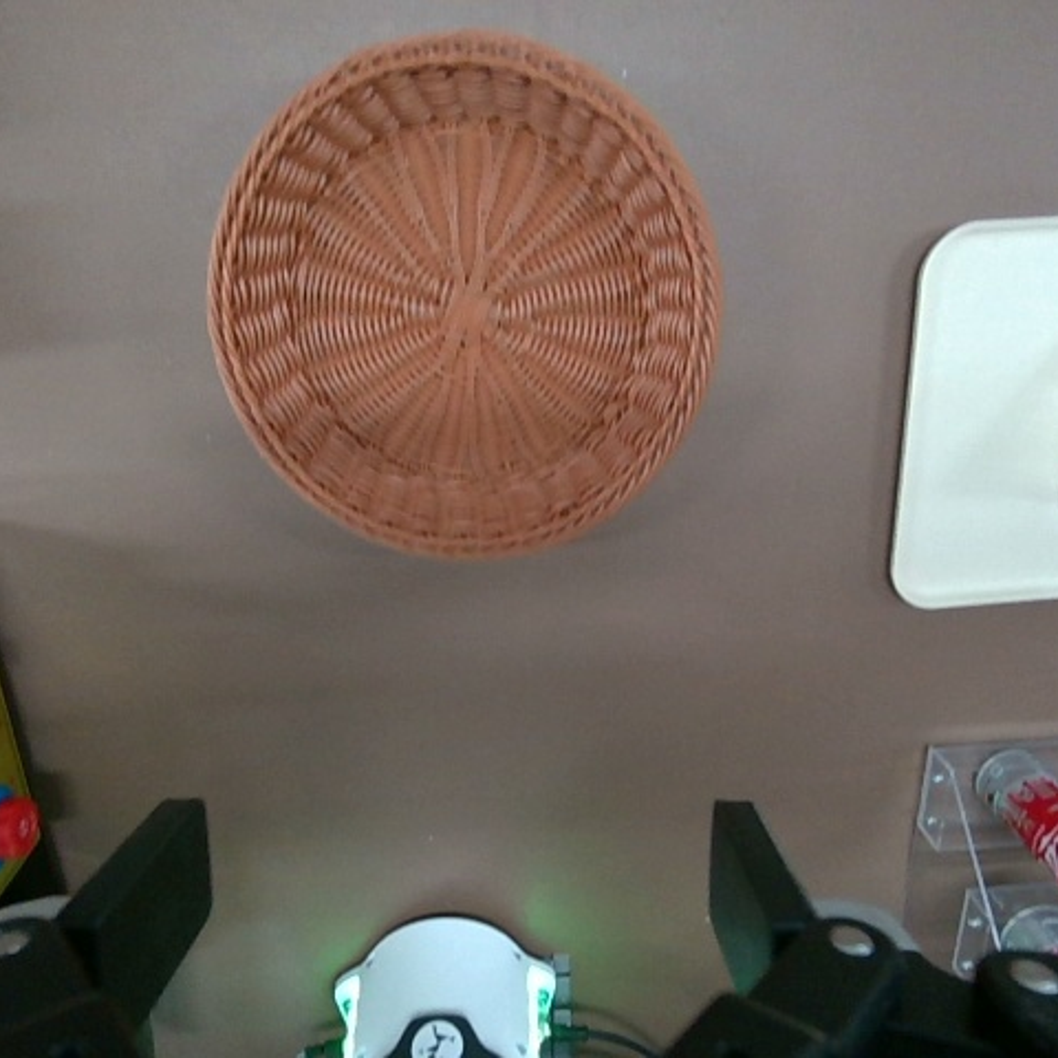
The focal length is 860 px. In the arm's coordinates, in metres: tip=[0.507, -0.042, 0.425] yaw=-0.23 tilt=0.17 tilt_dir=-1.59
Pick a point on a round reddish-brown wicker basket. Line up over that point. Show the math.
Round reddish-brown wicker basket: at (468, 274)
Going straight down, the gripper lands at: (483, 413)
Gap right in the picture ~ -0.006 m
Gap up in the picture ~ 0.086 m
Picture right, in the arm's axes = (cos(yaw), sin(yaw)) = (cos(-0.23), sin(-0.23)) = (0.974, -0.228)
Picture up, in the arm's axes = (-sin(yaw), cos(yaw)) = (0.228, 0.974)
Move = gap right * picture right + gap up * picture up = -0.006 * (0.974, -0.228) + 0.086 * (0.228, 0.974) = (0.014, 0.085) m
Goal = tip + move = (0.507, -0.042) + (0.014, 0.085) = (0.521, 0.043) m
Distance to move = sqrt(0.014**2 + 0.085**2) = 0.086 m
Lined up before moving (within 0.02 m)? 0.086 >= 0.02, so no
